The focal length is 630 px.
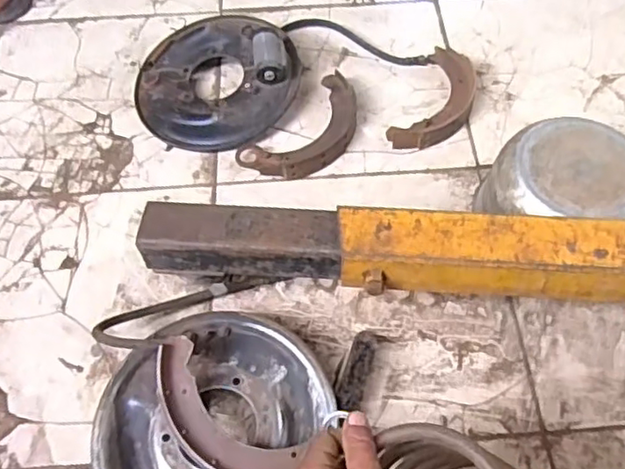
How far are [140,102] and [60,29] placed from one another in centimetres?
25.4

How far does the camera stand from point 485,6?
3.781 feet

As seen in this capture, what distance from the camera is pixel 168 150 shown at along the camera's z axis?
1.01 m

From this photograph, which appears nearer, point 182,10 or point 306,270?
point 306,270

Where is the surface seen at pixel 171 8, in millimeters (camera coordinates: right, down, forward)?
(-262, -421, 1188)

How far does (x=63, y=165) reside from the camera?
1.00 meters

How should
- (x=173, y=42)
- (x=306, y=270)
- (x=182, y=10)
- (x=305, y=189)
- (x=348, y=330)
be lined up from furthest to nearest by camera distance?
(x=182, y=10) > (x=173, y=42) > (x=305, y=189) > (x=348, y=330) > (x=306, y=270)

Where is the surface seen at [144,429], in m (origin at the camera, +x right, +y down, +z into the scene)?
(-0.194, 0.225, 0.737)

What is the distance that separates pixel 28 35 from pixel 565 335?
40.26 inches

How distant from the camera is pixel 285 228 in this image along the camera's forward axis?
728mm

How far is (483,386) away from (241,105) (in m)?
0.55

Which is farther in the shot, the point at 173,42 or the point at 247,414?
the point at 173,42

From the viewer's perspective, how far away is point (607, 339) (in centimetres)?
81.0

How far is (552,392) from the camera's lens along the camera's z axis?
2.547ft

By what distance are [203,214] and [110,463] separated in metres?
0.29

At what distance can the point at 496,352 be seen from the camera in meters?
0.81

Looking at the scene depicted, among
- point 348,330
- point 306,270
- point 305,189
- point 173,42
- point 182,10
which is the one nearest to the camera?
point 306,270

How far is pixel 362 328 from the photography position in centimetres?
83.3

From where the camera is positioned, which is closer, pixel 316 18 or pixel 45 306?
pixel 45 306

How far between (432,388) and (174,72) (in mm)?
646

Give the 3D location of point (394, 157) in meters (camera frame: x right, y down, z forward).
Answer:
(0.128, -0.120, 0.985)

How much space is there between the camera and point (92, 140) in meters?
1.02

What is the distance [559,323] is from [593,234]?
6.67 inches
